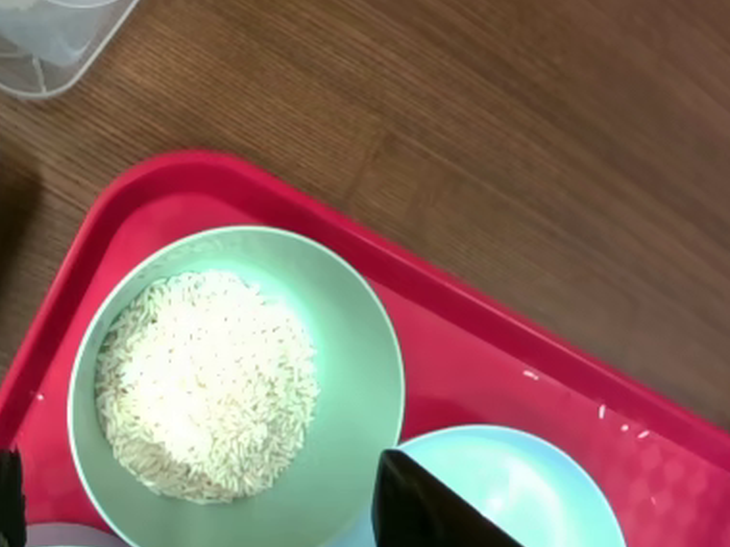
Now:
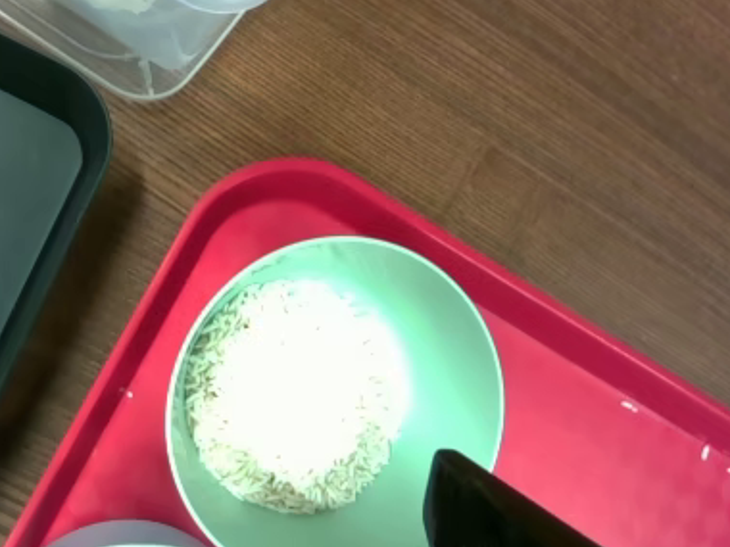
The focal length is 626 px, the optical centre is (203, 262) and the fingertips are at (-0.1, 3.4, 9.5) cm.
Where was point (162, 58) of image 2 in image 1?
[52, 55]
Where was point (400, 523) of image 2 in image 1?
[316, 503]
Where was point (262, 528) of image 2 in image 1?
[179, 521]
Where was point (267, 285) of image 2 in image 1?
[174, 278]
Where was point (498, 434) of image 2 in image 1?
[401, 408]
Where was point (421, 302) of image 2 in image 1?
[325, 288]
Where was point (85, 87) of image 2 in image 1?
out of view
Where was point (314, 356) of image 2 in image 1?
[223, 346]
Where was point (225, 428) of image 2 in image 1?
[138, 424]
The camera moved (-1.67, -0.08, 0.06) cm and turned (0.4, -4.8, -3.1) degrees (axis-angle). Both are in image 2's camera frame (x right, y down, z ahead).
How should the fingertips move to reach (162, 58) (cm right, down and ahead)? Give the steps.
Same point in image 1: (52, 55)
Lens distortion: small
Corrected for the turn = (52, 55) rotated by (-0.4, 4.8, 3.1) degrees = (118, 57)
Shift in x = 118 − 162 = -44 px
Pixels from centre = 118 − 203 = -85 px
Depth = (focal length × move right − pixels from centre × move ahead) ÷ shift = (626 × (-1.67) − (-85) × 0.06) ÷ (-44) = (-1045.42 − (-5.1)) ÷ (-44) = -1040.32 ÷ (-44) = 23.6 cm
Right of the camera = (x − centre x) × depth ÷ focal length = (162 − 203) × 23.6 ÷ 626 = -1.5 cm
Down from the camera = (y − centre y) × depth ÷ focal length = (58 − 262) × 23.6 ÷ 626 = -7.7 cm
Offset = (right, down, depth) − fingertips = (-1.5, -7.7, 23.6) − (-0.1, 3.4, 9.5) = (-1.4, -11.1, 14.1) cm
Would closing now pinch that exact spot? no
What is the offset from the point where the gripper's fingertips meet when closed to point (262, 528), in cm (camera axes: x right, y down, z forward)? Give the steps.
Same point in image 1: (179, 521)
Lens distortion: small
Corrected for the turn = (179, 521) rotated by (-0.4, 4.8, 3.1) degrees = (217, 526)
Shift in x = 217 − 262 = -45 px
Pixels from centre = 217 − 203 = 14 px
Depth = (focal length × move right − pixels from centre × move ahead) ÷ shift = (626 × (-1.67) − 14 × 0.06) ÷ (-45) = (-1045.42 − 0.84) ÷ (-45) = -1046.26 ÷ (-45) = 23.3 cm
Right of the camera = (x − centre x) × depth ÷ focal length = (262 − 203) × 23.3 ÷ 626 = 2.2 cm
Down from the camera = (y − centre y) × depth ÷ focal length = (528 − 262) × 23.3 ÷ 626 = 9.9 cm
Offset = (right, down, depth) − fingertips = (2.2, 9.9, 23.3) − (-0.1, 3.4, 9.5) = (2.3, 6.5, 13.8) cm
Would closing now pinch that exact spot? no
